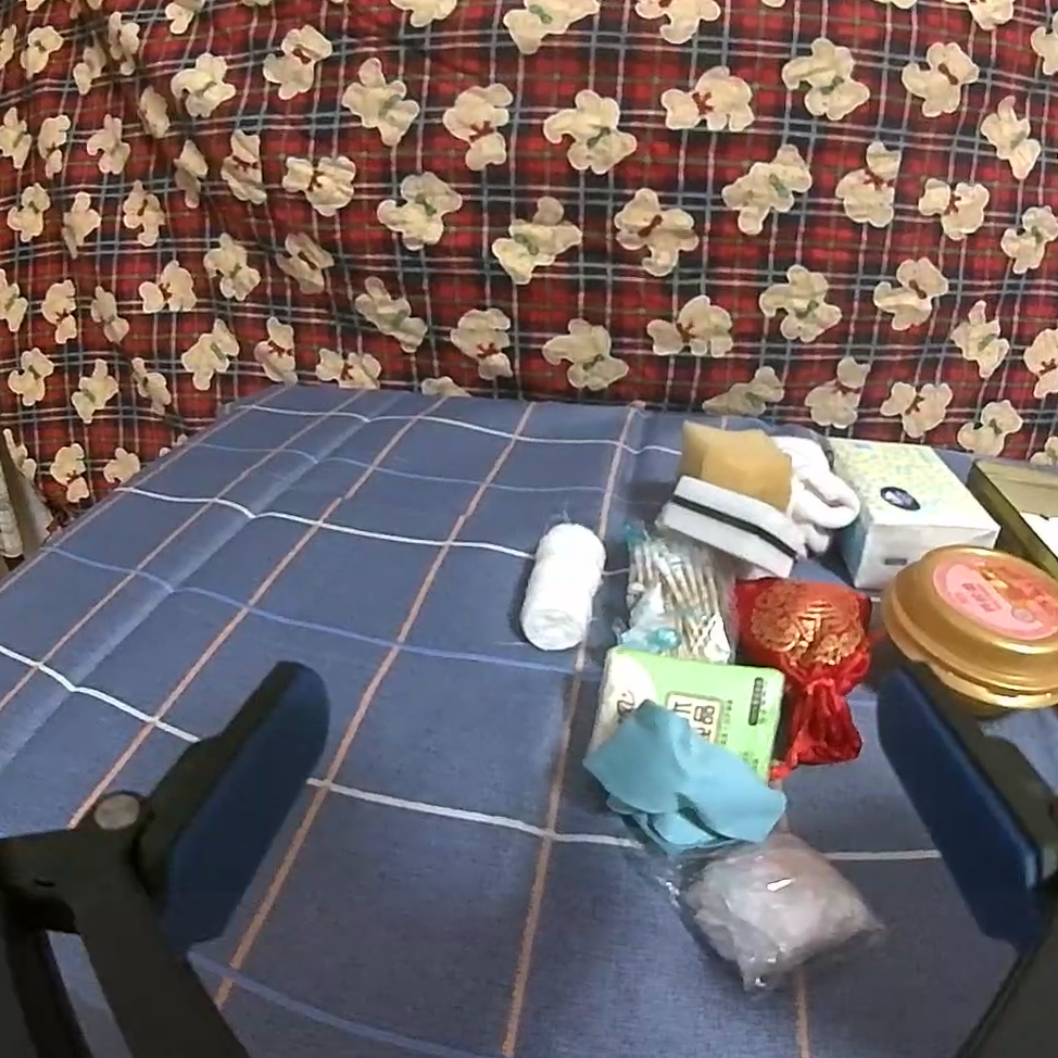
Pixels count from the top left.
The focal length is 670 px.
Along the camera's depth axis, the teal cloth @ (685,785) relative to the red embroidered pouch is closer.
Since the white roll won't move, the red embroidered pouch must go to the left in the image to meet it.
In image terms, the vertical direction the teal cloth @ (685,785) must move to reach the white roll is up.
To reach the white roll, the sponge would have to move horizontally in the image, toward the left.
